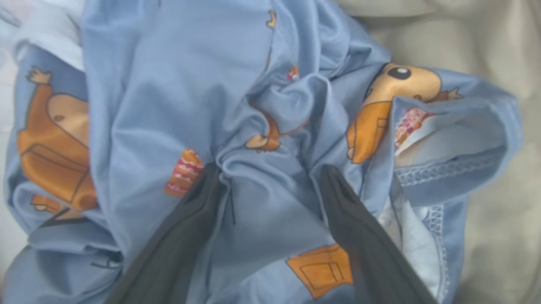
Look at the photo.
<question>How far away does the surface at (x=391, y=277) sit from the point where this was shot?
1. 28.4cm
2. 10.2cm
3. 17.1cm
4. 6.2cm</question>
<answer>4</answer>
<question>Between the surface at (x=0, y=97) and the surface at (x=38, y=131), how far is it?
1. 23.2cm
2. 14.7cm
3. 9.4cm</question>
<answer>3</answer>
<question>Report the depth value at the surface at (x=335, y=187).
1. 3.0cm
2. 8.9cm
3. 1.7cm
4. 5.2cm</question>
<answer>2</answer>
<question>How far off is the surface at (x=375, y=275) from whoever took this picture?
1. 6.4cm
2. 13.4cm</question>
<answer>1</answer>
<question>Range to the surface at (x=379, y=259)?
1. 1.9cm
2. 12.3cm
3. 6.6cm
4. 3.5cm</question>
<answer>3</answer>
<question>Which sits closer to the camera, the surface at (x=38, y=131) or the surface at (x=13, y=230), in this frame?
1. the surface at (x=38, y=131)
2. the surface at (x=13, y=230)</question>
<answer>1</answer>
